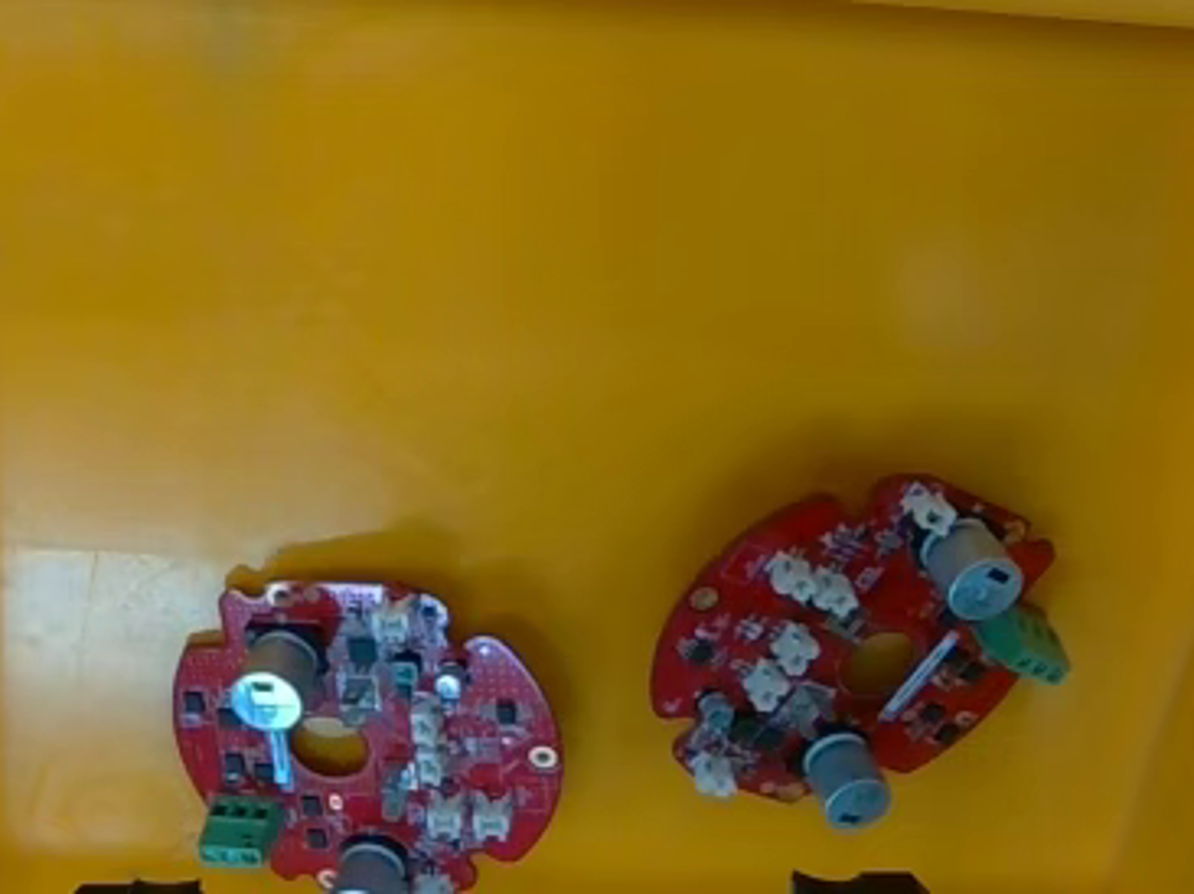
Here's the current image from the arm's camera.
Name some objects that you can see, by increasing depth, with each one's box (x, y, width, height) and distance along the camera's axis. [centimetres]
red circuit board: [652, 476, 402, 323]; 28.0 cm
red circuit board: [173, 581, 388, 310]; 28.4 cm

